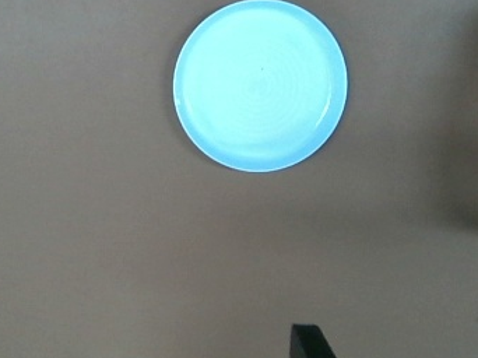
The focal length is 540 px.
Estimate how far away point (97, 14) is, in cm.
60.0
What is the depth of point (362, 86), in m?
0.594
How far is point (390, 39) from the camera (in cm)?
58.4
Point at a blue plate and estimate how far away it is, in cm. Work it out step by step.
Position in the image: (260, 70)
Endpoints: (174, 85), (347, 85)
Size in pixels = 347 − 174 = 173 px
True size ≈ 18.6 cm
Depth = focal length × true size ÷ size in pixels = 540 × 18.6 ÷ 173 = 58.1 cm
